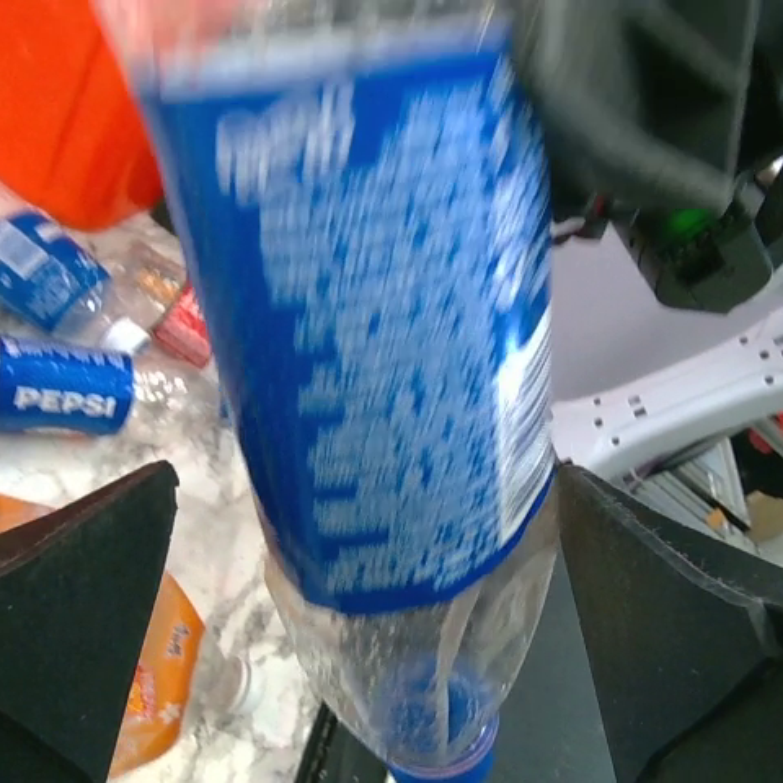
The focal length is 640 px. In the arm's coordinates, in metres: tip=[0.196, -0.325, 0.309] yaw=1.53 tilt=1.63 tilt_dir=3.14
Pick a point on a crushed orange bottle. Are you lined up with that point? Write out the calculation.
Crushed orange bottle: pixel (150, 726)
Going straight down, the gripper lands at: (63, 767)
Error right in the image ≈ 0.027 m
Error up in the image ≈ 0.012 m
Image right, in the arm's axes = (cos(yaw), sin(yaw)) = (cos(1.53), sin(1.53)) = (0.041, 0.999)
Image up, in the arm's axes = (-sin(yaw), cos(yaw)) = (-0.999, 0.041)
Move = error right × image right + error up × image up = 0.027 × (0.041, 0.999) + 0.012 × (-0.999, 0.041) = (-0.011, 0.027) m
Goal = tip + move = (0.196, -0.325) + (-0.011, 0.027) = (0.185, -0.298) m
Distance to move = √((-0.011)² + 0.027²) = 0.029 m
Lined up (within 0.02 m)? 0.029 ≥ 0.02, so no
